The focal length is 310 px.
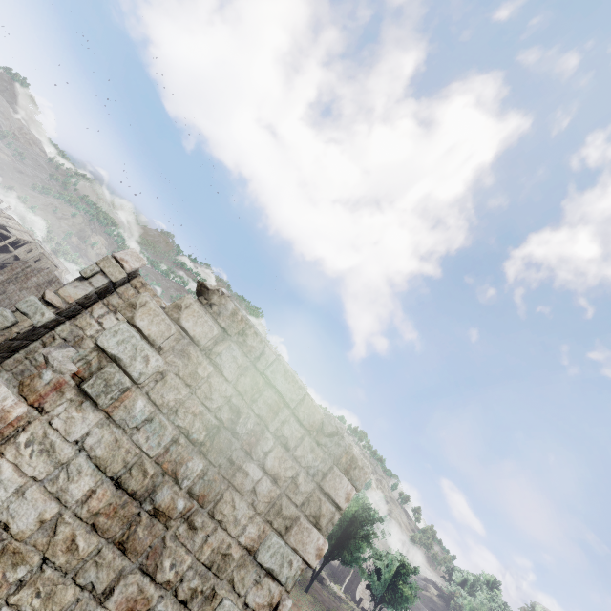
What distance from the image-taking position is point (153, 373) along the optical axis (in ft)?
12.5

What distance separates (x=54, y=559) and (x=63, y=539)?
0.18 m

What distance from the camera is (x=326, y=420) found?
4.93m

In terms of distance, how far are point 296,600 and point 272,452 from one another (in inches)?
1624

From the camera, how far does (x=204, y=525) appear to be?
393 centimetres

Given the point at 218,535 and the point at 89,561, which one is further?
the point at 218,535

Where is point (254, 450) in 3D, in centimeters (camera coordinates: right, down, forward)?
(-73, 206, 434)

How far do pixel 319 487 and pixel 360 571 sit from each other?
39085mm

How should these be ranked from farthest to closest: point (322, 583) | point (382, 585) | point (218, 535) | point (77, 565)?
point (322, 583) > point (382, 585) > point (218, 535) > point (77, 565)

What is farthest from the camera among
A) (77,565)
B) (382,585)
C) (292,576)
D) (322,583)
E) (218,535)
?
(322,583)

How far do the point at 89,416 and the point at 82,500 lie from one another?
89 centimetres

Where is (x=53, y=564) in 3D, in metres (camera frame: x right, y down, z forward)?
(-2.63, 2.71, 3.19)

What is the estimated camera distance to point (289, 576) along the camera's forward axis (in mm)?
4344

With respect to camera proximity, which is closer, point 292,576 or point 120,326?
point 120,326

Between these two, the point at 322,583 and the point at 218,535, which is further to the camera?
the point at 322,583

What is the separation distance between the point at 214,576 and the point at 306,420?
223 centimetres

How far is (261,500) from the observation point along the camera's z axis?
4.32 metres

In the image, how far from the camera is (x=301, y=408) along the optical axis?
4.77 metres

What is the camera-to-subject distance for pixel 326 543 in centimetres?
469

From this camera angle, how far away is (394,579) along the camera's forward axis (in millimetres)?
40938

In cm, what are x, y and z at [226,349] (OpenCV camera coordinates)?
(-111, 62, 430)

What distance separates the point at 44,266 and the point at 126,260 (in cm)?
5630

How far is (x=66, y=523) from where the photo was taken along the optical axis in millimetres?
3270
